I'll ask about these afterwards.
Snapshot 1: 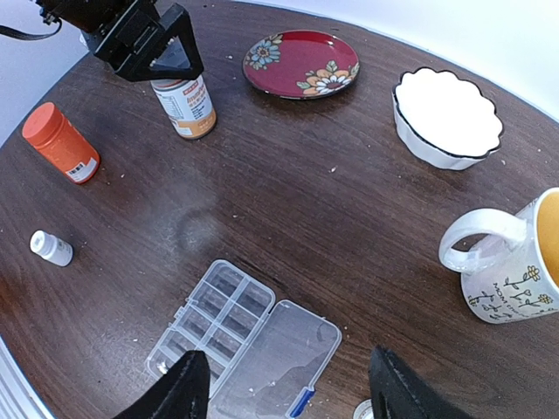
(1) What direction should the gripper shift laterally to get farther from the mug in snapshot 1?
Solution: left
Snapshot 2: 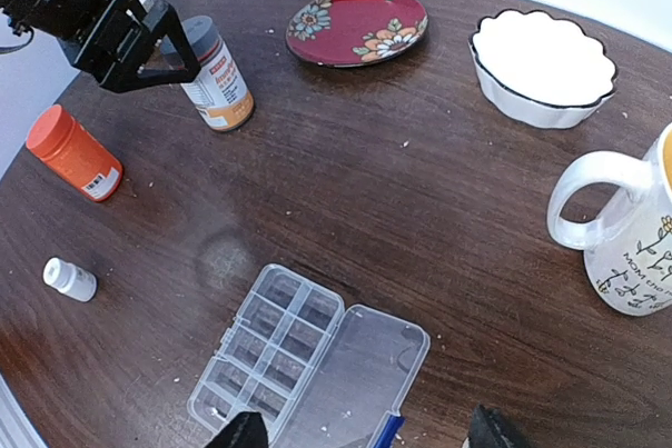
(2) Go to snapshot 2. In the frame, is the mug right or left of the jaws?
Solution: right
